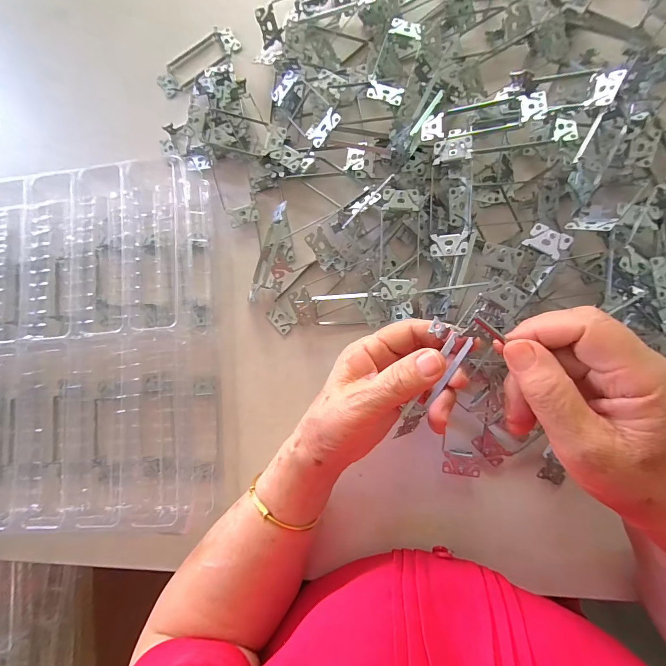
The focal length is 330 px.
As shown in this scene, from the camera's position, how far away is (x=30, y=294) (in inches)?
13.16

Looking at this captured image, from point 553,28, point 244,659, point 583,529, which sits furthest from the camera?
point 553,28

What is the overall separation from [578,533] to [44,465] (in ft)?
1.67

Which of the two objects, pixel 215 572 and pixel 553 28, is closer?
pixel 215 572

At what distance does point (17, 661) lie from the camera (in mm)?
475

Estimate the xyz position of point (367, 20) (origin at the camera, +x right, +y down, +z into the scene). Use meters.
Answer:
(0.039, -0.349, 0.373)

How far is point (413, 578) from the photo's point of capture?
0.772ft

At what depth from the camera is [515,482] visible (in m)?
0.31

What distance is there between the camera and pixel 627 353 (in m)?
0.17

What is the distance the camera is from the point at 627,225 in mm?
283

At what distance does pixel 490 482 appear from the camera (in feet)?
1.03

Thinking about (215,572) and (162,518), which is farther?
(162,518)

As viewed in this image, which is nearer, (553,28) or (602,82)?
(602,82)

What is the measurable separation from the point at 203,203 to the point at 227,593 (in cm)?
36.2

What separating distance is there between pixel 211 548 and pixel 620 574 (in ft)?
1.13

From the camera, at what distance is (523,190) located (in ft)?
1.10

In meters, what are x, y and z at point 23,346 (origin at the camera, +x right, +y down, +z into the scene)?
(-0.295, 0.013, 0.318)

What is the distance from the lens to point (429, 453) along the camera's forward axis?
32.0cm

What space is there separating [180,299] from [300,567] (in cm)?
28.0

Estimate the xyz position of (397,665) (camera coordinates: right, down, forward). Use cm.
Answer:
(3.6, 18.4, 18.4)

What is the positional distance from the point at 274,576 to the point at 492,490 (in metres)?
0.21

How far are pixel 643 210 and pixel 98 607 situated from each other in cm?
100.8

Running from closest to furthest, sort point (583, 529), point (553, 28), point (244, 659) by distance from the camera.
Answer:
1. point (244, 659)
2. point (583, 529)
3. point (553, 28)
